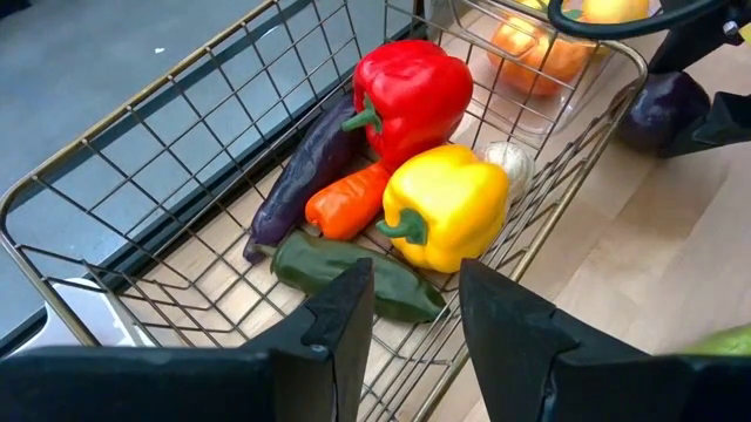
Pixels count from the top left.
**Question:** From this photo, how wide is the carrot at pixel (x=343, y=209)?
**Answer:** ~3.8 cm

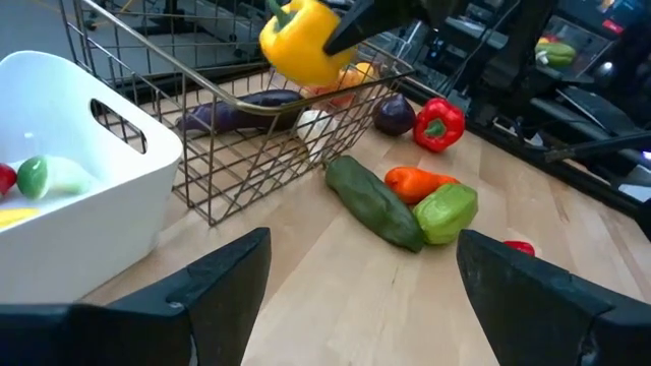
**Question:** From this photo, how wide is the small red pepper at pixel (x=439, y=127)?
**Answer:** ~7.3 cm

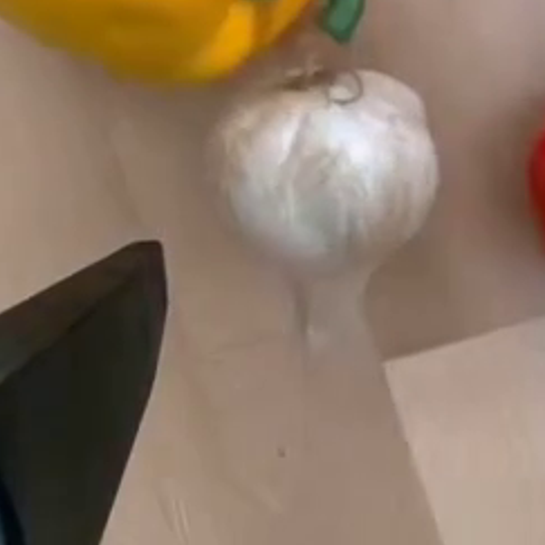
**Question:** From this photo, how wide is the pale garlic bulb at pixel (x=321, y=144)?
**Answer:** ~4.5 cm

